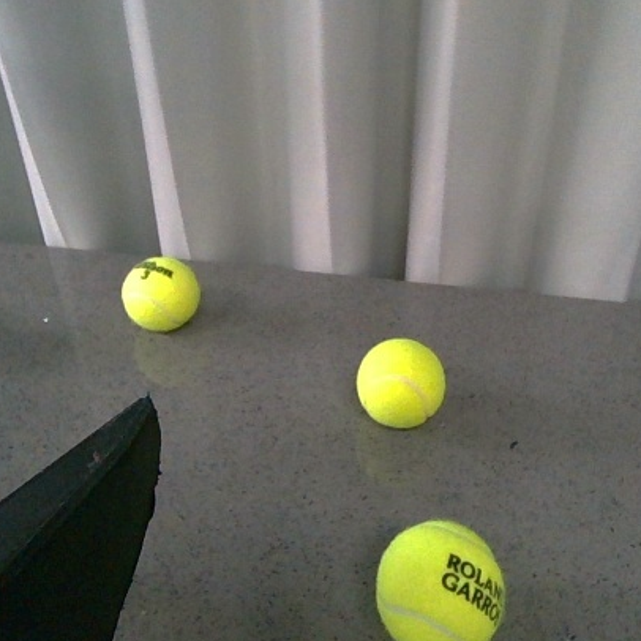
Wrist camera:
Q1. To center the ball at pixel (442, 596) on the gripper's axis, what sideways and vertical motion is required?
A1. 3.1 cm right, 21.0 cm down.

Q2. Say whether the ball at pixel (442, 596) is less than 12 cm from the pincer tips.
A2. No.

